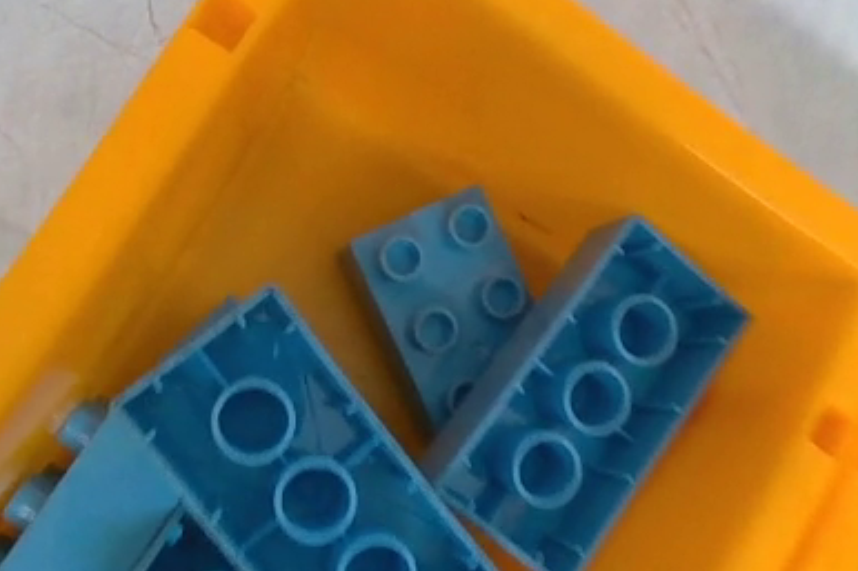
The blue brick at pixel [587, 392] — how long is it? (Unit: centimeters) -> It comes to about 6.1 centimeters.
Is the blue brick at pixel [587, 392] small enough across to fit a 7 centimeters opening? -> yes
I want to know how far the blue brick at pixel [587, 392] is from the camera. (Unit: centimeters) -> I'd say 16.2 centimeters.
